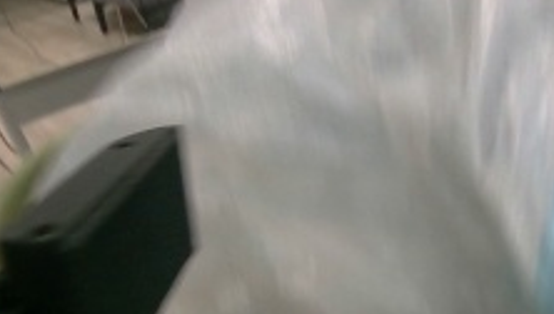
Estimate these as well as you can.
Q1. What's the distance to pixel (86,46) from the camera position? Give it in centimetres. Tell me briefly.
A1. 371 centimeters, roughly.

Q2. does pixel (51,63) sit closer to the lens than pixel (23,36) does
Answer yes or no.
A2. Yes.

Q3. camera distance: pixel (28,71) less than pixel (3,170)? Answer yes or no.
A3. No.

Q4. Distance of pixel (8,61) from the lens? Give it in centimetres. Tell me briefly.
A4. Roughly 369 centimeters.

